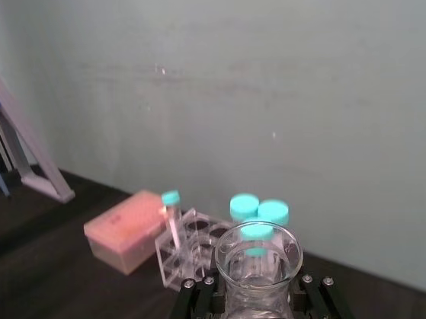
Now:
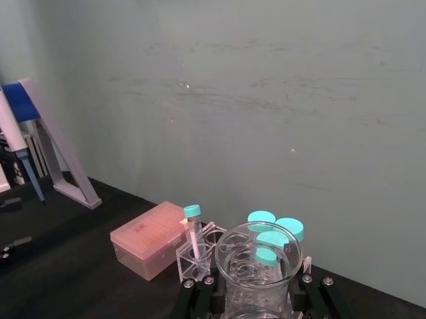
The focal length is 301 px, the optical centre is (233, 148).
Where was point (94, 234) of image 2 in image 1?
[66, 229]
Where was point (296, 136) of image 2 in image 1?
[278, 119]
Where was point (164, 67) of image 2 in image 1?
[138, 51]
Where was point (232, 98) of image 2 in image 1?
[211, 82]
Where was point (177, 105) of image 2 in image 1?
[153, 91]
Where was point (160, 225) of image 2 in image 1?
[137, 215]
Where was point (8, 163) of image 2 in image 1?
out of view
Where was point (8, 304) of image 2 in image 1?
out of view
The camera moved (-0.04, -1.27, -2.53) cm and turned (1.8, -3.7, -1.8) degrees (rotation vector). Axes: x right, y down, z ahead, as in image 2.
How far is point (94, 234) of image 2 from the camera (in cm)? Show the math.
Match in image 1: (66, 229)
Lens distortion: small
Corrected for the turn = (66, 229) rotated by (-1.8, 3.7, 1.8) degrees = (87, 231)
Shift in x = 87 - 94 = -7 px, too small to triangulate
Depth ≈ 55.2 cm
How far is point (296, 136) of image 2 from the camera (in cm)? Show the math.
Match in image 1: (278, 119)
Lens distortion: small
Corrected for the turn = (278, 119) rotated by (-1.8, 3.7, 1.8) degrees = (299, 130)
Shift in y = 130 - 136 = -6 px, too small to triangulate
Depth ≈ 71.3 cm
